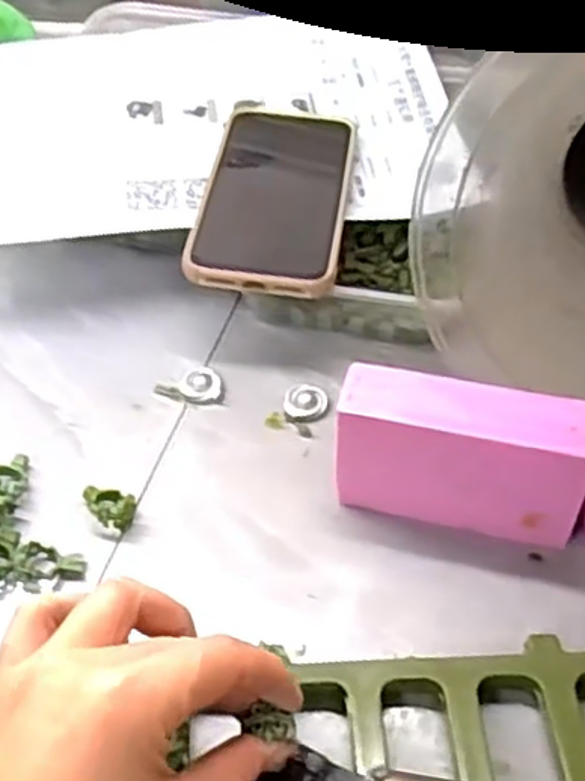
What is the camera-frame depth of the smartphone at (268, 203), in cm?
52.5
